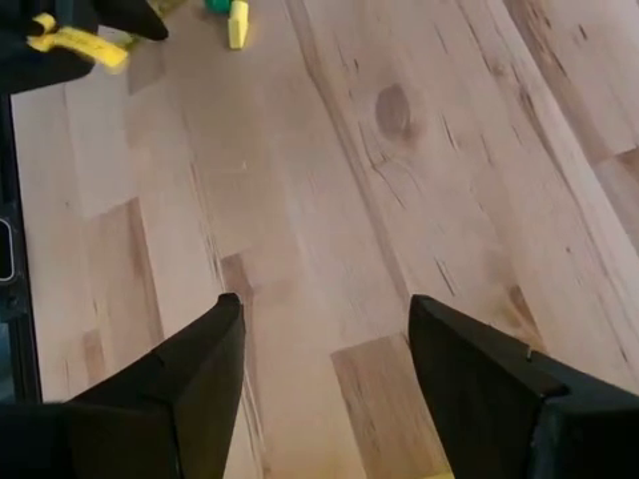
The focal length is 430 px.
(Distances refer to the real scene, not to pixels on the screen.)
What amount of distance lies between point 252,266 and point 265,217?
0.027 meters

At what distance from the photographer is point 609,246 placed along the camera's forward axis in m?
0.180

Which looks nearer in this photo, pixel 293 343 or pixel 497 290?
pixel 497 290

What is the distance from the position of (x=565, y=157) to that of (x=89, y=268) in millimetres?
262

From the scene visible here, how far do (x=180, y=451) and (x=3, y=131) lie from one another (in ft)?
1.126

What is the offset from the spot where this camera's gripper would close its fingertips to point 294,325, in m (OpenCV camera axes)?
(-0.016, 0.024, 0.103)

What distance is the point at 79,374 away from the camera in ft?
0.806

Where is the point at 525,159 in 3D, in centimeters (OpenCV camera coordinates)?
(9.1, -3.6, 19.6)

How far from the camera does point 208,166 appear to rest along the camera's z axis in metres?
0.245

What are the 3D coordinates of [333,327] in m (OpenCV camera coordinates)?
(0.006, 0.042, 0.207)

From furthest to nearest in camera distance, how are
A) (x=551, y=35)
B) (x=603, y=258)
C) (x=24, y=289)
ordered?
(x=24, y=289) > (x=551, y=35) > (x=603, y=258)

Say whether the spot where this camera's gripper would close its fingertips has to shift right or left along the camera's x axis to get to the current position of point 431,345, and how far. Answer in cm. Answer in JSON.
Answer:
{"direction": "right", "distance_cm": 2.0}

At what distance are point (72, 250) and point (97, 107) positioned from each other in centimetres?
9.8

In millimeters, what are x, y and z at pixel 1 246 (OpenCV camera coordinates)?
(-202, 5, 259)

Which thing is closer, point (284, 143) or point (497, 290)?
point (497, 290)

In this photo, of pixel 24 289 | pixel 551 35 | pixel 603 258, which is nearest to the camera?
pixel 603 258

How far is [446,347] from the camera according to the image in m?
0.087

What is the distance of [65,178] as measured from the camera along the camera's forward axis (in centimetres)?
27.7

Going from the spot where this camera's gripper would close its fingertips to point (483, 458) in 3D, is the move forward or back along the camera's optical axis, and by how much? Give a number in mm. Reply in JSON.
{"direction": "back", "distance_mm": 35}

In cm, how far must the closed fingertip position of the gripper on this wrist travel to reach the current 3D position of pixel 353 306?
9.8

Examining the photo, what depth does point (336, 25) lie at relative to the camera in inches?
9.30

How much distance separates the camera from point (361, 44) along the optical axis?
0.230 metres

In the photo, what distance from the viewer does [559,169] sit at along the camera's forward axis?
191 mm

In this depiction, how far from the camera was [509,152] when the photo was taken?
0.198 meters

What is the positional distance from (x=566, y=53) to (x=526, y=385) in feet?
0.616

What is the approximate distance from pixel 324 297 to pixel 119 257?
0.131 meters

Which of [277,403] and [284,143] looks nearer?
[277,403]
